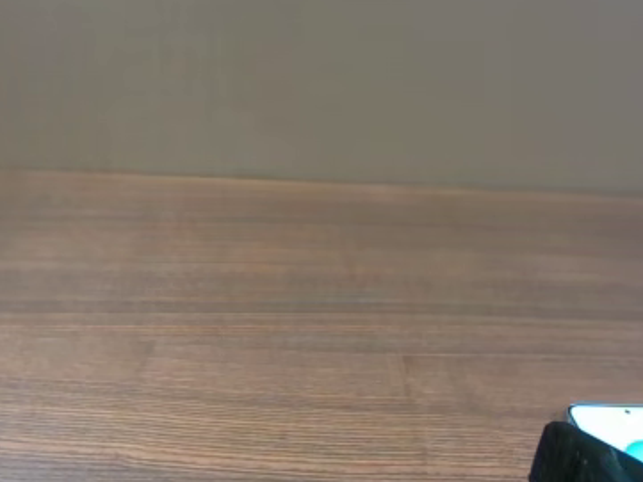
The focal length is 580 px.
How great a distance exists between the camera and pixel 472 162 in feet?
2.10

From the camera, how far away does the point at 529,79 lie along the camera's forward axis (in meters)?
0.60

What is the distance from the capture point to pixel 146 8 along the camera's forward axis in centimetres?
53.9

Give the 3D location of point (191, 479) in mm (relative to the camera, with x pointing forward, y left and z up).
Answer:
(286, 66, -122)

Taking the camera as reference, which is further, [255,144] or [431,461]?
[255,144]

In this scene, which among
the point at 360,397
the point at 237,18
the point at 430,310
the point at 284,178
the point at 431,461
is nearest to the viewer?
the point at 431,461

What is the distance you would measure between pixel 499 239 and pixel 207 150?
307mm

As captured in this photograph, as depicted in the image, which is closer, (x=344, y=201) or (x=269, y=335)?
(x=269, y=335)

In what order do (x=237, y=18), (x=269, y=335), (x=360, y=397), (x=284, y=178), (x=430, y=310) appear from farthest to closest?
(x=284, y=178), (x=237, y=18), (x=430, y=310), (x=269, y=335), (x=360, y=397)

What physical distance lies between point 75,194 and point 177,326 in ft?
0.81

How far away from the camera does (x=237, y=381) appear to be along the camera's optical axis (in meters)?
0.35

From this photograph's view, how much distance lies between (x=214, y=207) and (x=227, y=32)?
17.0 centimetres

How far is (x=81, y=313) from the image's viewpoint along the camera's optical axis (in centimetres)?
39.5

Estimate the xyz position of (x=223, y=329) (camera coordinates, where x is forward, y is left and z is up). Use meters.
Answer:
(0.394, 0.068, -0.062)

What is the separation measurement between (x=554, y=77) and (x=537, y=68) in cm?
2.1

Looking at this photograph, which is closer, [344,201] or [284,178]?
[344,201]

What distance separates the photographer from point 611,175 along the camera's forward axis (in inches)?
25.84

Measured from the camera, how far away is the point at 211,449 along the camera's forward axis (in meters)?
0.30

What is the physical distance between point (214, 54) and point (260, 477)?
1.369 feet

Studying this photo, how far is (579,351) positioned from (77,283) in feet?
1.20

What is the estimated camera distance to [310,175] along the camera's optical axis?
0.64 metres

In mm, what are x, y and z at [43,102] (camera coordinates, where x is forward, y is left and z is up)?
(576, 291, 146)

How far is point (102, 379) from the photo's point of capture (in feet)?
1.12
